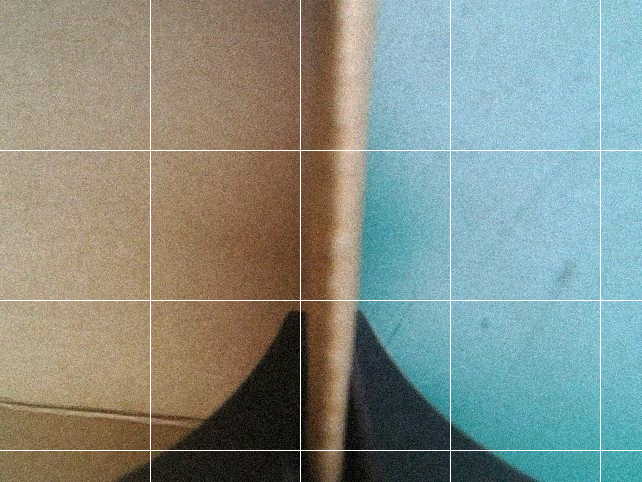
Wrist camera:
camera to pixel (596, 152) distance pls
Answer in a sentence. The distance between the camera and pixel (596, 152) comes out to 18.9 centimetres.
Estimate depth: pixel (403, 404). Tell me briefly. Pixel (403, 404) is at a depth of 8.0 centimetres.
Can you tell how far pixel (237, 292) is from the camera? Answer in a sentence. The distance between the camera and pixel (237, 292) comes out to 19.2 centimetres.
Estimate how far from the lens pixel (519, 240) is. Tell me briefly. Pixel (519, 240) is at a depth of 19.8 centimetres.
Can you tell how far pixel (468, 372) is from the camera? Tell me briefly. Looking through the camera, pixel (468, 372) is about 21.1 centimetres away.
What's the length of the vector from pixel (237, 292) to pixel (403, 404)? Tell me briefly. Pixel (237, 292) and pixel (403, 404) sit about 12.0 centimetres from each other.
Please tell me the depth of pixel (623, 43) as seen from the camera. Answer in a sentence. In this image, the depth of pixel (623, 43) is roughly 17.9 centimetres.
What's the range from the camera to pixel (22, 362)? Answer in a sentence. From the viewpoint of this photo, pixel (22, 362) is 20.4 centimetres away.
